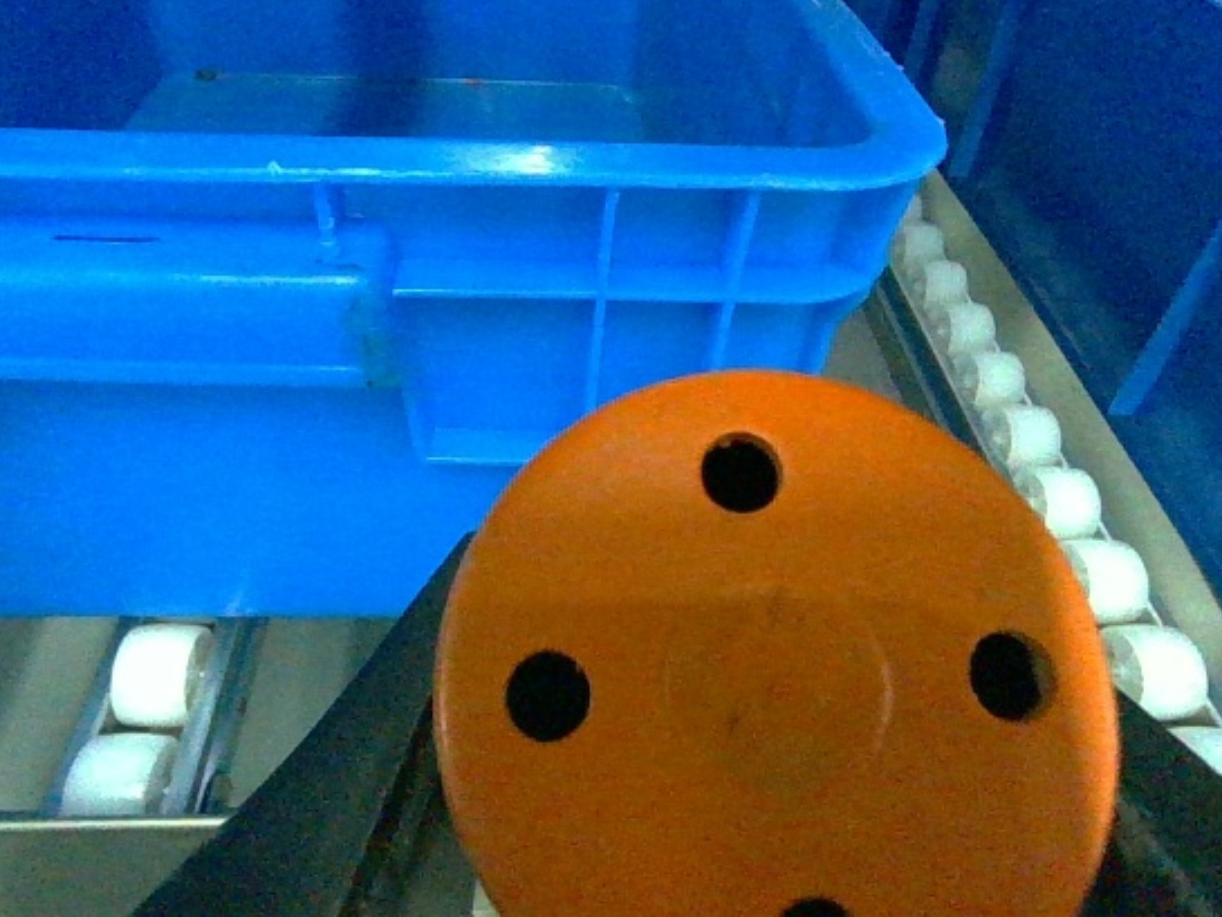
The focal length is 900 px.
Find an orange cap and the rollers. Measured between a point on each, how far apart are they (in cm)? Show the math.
Orange cap: pixel (776, 660), depth ~ 6.3 cm
Rollers: pixel (158, 705), depth ~ 26.0 cm
Difference in the image plane ~ 15.2 cm
Depth difference = 26.0 - 6.3 = 19.7 cm
Distance = sqrt(difference in the image plane**2 + depth difference**2) = sqrt(15.2**2 + 19.7**2) = 24.9 cm
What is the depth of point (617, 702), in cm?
6.3
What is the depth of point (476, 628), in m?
0.066
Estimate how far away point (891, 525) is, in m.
0.065
